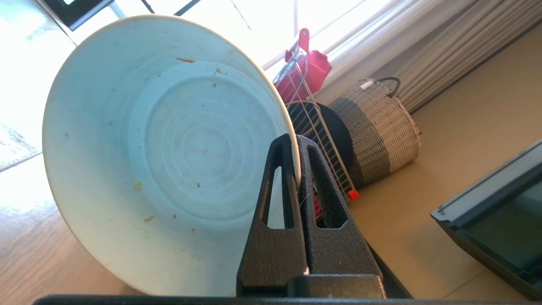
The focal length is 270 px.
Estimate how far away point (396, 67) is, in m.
1.156
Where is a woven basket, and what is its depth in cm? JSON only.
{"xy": [371, 111], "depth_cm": 101.8}
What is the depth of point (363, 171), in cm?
102.6
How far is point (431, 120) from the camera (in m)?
1.161
